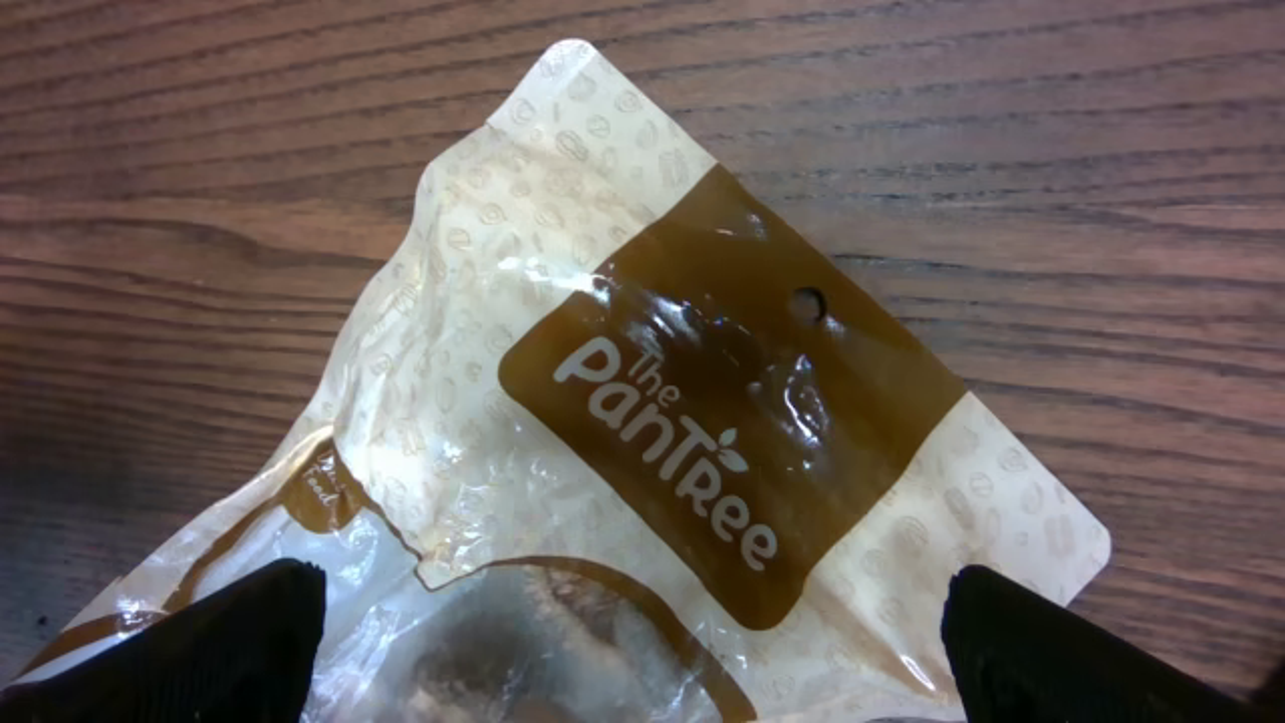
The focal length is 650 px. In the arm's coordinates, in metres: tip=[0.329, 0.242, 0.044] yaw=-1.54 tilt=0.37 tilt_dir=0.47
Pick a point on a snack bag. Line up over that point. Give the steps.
Snack bag: at (639, 480)
Where the gripper would land: (670, 505)
Gap right in the image ≈ -0.006 m
Gap up in the image ≈ 0.005 m
Image right, in the arm's axes = (cos(yaw), sin(yaw)) = (cos(-1.54), sin(-1.54)) = (0.031, -1.000)
Image up, in the arm's axes = (-sin(yaw), cos(yaw)) = (1.000, 0.031)
Move = gap right × image right + gap up × image up = -0.006 × (0.031, -1.000) + 0.005 × (1.000, 0.031) = (0.005, 0.006) m
New position = tip + move = (0.329, 0.242) + (0.005, 0.006) = (0.334, 0.248) m
Distance to move = √(0.005² + 0.006²) = 0.008 m
Lined up before moving (within 0.02 m)? 0.008 < 0.02, so yes
